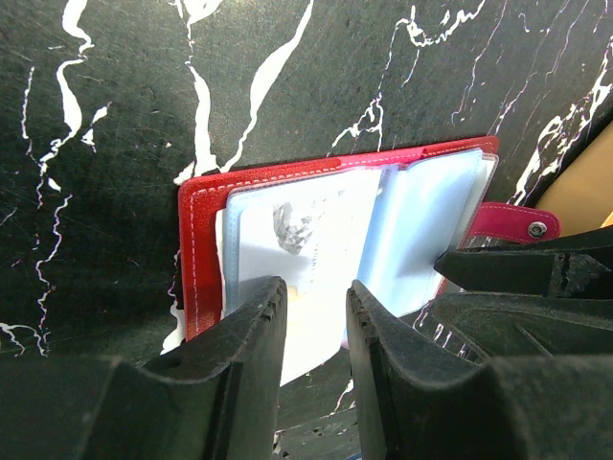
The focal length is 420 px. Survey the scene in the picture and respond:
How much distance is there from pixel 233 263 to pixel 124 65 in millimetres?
65

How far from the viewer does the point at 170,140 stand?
0.361ft

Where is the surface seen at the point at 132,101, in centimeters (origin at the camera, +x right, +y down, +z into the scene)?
(-4.1, -3.1, 10.0)

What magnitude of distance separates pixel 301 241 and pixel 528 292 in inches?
5.17

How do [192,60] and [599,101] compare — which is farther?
[599,101]

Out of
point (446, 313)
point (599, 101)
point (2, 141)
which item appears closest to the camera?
point (2, 141)

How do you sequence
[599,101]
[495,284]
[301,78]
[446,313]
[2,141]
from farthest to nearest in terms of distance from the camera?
[599,101] > [495,284] > [446,313] > [301,78] > [2,141]

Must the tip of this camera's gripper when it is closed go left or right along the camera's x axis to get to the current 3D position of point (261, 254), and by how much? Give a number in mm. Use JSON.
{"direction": "left", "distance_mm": 18}

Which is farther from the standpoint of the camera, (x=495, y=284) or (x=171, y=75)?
(x=495, y=284)

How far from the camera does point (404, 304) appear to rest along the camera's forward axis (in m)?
0.22

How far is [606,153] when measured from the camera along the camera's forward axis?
10.17 inches

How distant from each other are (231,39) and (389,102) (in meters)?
0.07

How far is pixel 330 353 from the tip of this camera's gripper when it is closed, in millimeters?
71

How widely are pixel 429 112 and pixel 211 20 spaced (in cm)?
9.7

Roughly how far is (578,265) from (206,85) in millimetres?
185

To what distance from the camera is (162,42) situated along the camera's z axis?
97 millimetres

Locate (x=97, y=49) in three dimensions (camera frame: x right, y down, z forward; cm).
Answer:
(-4.5, -3.9, 9.1)

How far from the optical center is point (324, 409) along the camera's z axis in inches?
9.69

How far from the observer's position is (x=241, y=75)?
11.2 cm

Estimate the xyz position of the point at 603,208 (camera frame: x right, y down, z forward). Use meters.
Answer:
(0.179, -0.013, 0.240)

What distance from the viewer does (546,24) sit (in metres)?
0.18

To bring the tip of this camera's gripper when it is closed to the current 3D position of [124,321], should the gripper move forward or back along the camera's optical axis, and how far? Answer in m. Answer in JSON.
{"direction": "back", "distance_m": 0.019}

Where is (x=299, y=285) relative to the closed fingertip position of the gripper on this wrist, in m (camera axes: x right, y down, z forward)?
(-0.005, 0.002, 0.009)

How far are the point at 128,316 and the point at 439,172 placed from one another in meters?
0.13

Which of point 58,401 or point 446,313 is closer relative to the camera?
point 58,401

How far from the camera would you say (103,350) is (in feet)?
0.43

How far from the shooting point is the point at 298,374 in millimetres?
193
